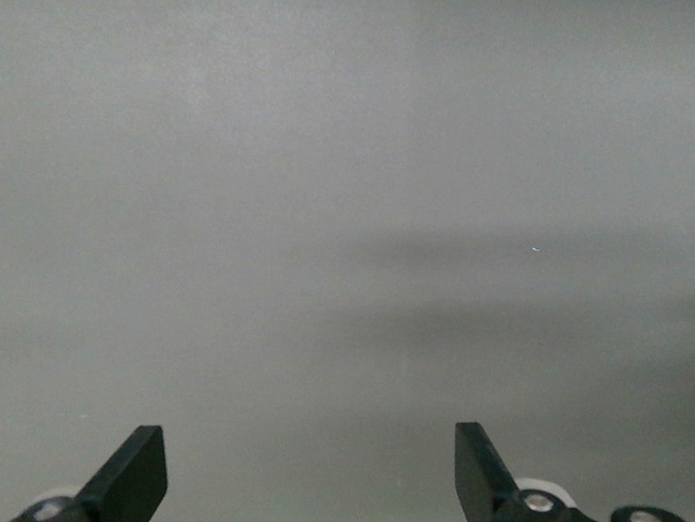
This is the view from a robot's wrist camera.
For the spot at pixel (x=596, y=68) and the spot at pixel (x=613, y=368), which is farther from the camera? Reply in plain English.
The spot at pixel (x=613, y=368), by depth.
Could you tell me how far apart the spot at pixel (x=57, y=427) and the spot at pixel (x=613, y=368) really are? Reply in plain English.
Around 25.9 inches, point to point.
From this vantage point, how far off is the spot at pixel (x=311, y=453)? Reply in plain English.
Approximately 23.4 inches.
